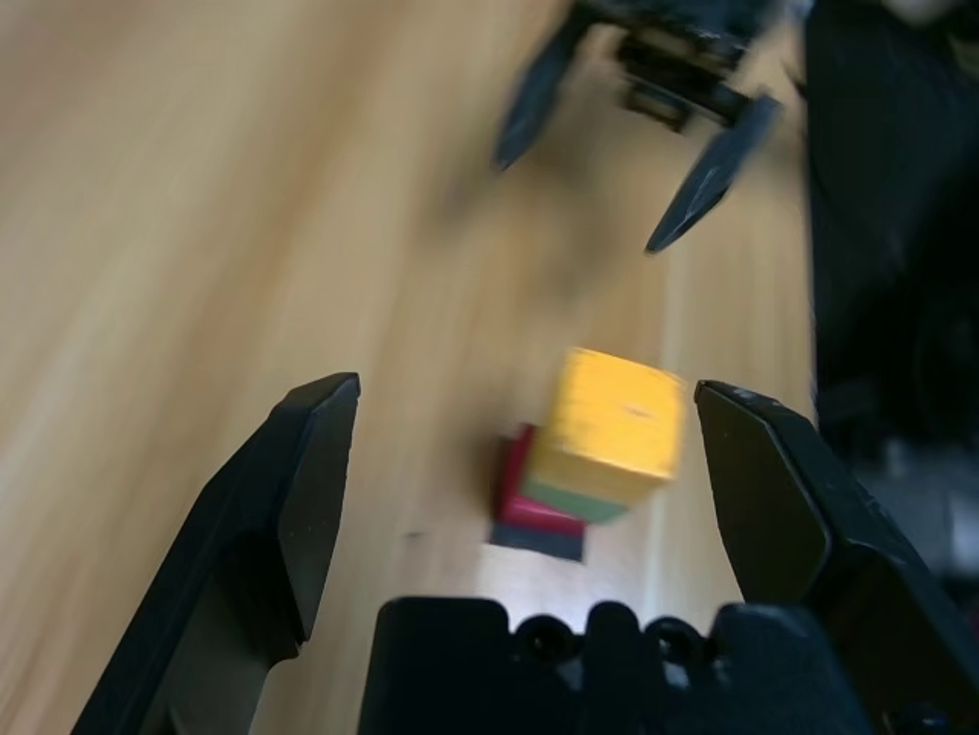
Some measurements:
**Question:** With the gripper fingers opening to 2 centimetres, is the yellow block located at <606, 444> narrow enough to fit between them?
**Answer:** Nope.

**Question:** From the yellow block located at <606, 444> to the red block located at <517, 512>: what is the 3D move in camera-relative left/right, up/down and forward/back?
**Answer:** Left 2.6 centimetres; down 4.1 centimetres; forward 7.9 centimetres.

